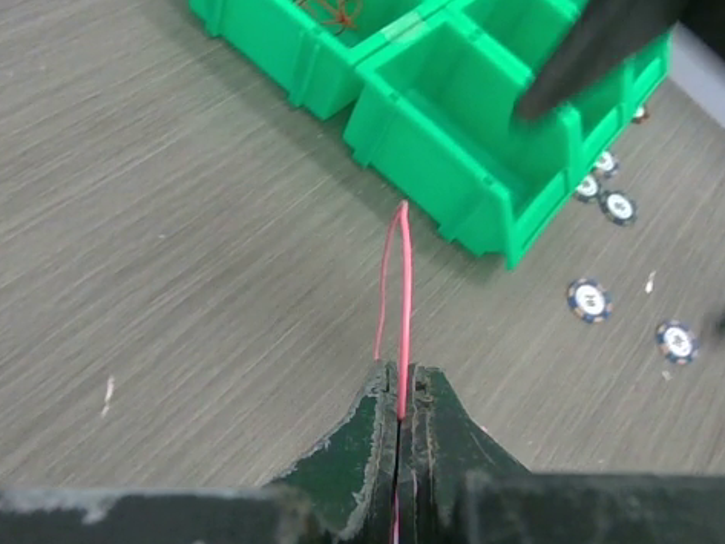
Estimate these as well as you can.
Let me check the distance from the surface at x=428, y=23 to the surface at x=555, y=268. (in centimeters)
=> roughly 22.3 centimeters
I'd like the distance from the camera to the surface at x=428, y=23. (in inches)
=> roughly 20.5 inches
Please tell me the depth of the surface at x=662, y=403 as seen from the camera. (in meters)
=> roughly 0.514 meters
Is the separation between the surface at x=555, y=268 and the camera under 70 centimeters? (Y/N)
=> Y
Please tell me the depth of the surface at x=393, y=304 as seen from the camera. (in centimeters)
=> roughly 48.3 centimeters
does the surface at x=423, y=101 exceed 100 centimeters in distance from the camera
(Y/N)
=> N
